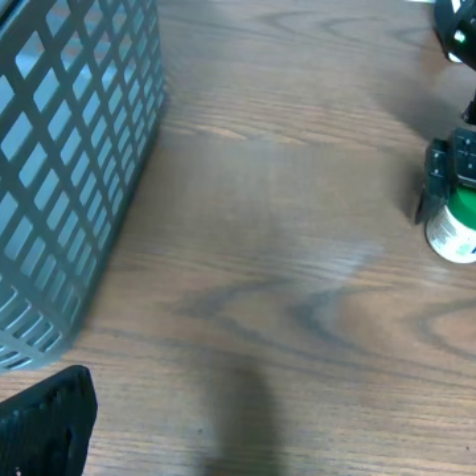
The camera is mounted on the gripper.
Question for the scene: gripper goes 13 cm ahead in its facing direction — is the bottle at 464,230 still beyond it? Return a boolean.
True
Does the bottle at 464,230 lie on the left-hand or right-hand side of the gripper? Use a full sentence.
To center on the bottle at 464,230, the arm must translate right.
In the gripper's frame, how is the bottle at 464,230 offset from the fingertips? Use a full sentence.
The hand-frame displacement from the fingertips to the bottle at 464,230 is 15.5 cm right, 9.5 cm down and 28.7 cm forward.
